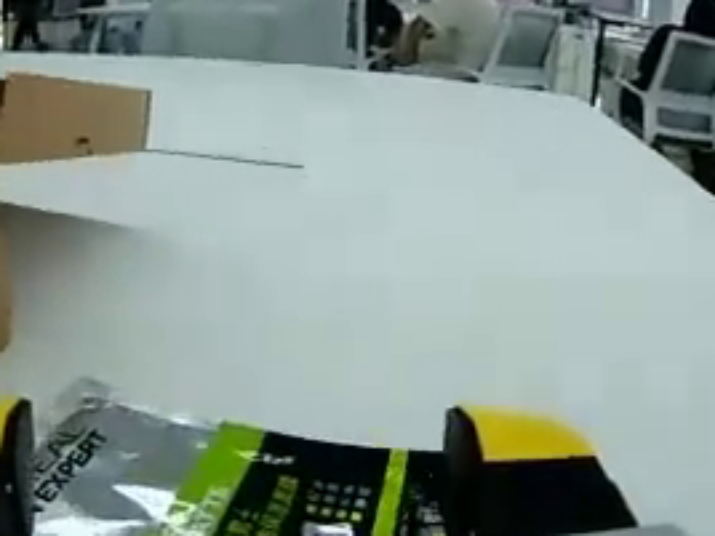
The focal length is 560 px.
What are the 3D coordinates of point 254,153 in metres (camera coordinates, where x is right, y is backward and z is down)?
(-0.096, -0.513, -0.108)

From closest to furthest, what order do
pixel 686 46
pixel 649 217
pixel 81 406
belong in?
pixel 81 406, pixel 649 217, pixel 686 46

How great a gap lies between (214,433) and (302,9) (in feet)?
3.49

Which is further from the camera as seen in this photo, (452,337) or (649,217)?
(649,217)

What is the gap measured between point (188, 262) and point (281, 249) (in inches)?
2.36

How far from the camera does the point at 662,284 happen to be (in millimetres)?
347

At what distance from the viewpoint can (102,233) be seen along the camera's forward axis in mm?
334

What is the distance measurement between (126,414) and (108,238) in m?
0.17

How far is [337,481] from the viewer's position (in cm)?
18.8

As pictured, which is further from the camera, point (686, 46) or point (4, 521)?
point (686, 46)

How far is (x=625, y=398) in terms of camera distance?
0.24 metres

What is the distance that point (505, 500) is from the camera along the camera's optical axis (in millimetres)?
86

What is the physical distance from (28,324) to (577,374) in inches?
10.63

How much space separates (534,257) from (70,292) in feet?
0.95

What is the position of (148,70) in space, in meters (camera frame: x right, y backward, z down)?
(-0.356, -0.873, -0.339)

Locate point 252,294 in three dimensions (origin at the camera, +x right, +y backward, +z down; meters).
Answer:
(-0.056, -0.297, 0.015)

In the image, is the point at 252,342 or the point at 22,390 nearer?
the point at 22,390

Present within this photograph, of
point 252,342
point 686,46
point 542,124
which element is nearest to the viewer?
point 252,342

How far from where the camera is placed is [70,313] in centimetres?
25.5

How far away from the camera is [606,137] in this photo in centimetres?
70.2

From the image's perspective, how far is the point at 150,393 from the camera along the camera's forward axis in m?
0.22

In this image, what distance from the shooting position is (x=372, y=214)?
40.9 centimetres
